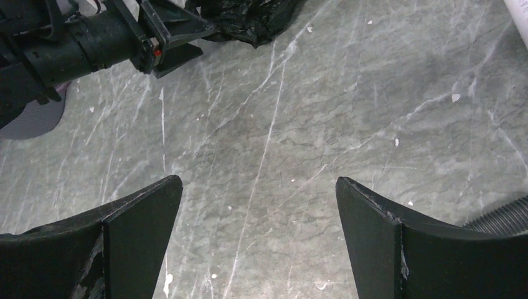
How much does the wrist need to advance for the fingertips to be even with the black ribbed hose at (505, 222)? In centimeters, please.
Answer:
About 2 cm along the axis.
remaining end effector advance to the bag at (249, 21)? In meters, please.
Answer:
Something like 0.27 m.
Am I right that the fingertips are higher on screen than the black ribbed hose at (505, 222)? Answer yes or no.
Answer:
Yes.
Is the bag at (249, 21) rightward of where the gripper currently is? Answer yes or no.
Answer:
No
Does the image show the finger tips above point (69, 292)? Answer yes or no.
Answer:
Yes.
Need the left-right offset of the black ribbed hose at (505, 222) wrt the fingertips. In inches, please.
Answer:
For the black ribbed hose at (505, 222): 9 in right.
